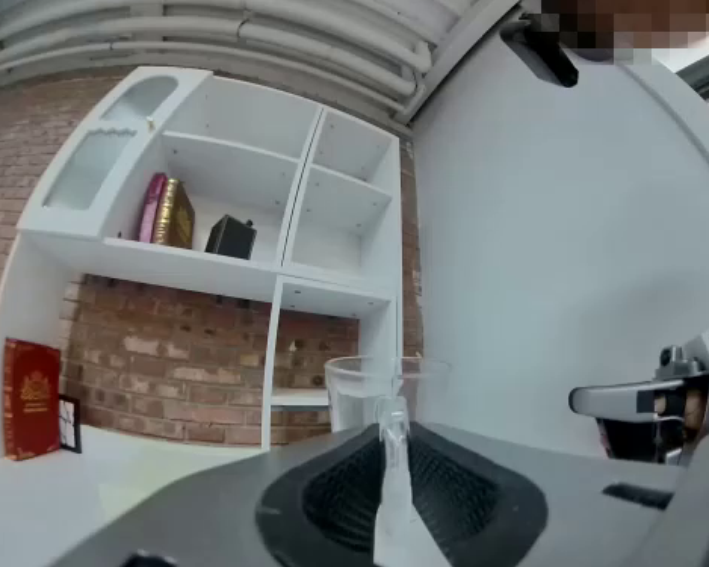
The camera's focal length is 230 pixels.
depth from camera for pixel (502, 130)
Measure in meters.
0.762m.
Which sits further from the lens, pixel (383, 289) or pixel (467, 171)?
Pixel (467, 171).
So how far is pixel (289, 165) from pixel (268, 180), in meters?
0.092m.
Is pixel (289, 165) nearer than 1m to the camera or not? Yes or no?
Yes.
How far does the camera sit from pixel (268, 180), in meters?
0.655m.
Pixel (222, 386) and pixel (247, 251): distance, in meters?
0.417m.
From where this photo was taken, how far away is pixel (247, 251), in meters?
0.539m.
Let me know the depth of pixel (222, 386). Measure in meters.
0.620m.
